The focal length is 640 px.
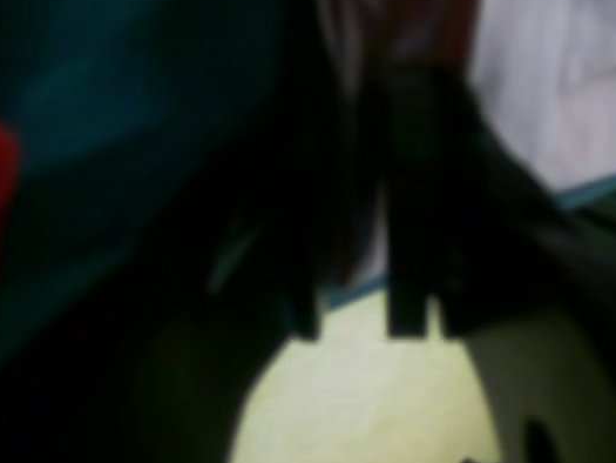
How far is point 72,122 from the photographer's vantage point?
0.089 m

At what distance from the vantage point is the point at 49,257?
9.6 centimetres

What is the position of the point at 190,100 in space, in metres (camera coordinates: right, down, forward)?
(-0.017, -0.020, 0.096)

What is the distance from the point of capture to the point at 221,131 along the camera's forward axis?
98 mm

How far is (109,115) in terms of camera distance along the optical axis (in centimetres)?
9.1

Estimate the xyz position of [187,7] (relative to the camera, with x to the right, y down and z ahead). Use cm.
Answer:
(-1.7, -3.2, 9.0)

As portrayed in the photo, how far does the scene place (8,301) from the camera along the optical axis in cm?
9.6

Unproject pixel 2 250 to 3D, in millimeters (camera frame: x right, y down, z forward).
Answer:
(-41, 2, 92)

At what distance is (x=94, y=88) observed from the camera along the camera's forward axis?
89 millimetres

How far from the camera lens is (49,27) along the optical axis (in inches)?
3.24

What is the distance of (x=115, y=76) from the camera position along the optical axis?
0.294 feet

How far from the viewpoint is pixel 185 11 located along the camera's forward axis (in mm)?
91
